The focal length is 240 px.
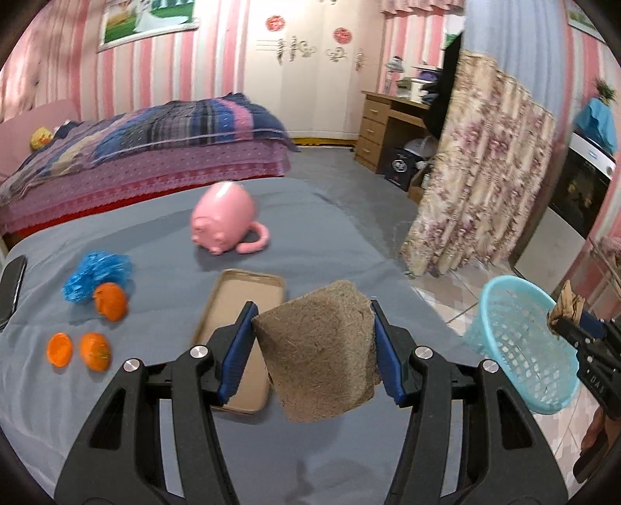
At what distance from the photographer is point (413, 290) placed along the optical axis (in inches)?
11.11

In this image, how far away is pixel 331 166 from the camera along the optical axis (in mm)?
2085

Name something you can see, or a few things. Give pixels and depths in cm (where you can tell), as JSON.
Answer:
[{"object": "black phone", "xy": [10, 284]}, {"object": "basket", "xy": [520, 346]}, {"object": "blue crumpled bag", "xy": [97, 272]}, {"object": "brown fibre pot", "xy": [318, 350], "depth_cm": 9.3}, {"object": "grey bed cover", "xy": [311, 218], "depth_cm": 37.4}, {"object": "wooden dresser", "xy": [384, 128], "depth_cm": 181.3}]

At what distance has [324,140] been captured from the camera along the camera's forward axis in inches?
102.42

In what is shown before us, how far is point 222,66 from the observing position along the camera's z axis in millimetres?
2111

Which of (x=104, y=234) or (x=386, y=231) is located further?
(x=386, y=231)

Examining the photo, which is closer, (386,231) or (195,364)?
(195,364)

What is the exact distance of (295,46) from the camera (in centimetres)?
180.3

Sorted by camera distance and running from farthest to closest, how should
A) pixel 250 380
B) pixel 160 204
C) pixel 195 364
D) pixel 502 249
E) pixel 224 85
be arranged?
pixel 224 85
pixel 502 249
pixel 160 204
pixel 250 380
pixel 195 364

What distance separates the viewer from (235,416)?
14.9 cm

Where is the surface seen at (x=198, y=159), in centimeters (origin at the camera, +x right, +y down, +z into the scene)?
(-52.5, -41.2, 99.3)

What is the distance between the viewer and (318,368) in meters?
0.09

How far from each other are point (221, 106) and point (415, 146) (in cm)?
156.2

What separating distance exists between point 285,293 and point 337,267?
0.247 feet

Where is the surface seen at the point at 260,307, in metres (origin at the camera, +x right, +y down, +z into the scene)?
(-0.050, 0.061, 0.232)

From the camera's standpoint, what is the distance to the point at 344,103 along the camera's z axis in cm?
239.3

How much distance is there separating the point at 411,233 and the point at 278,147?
28.85 inches

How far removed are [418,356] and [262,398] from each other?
14.4cm
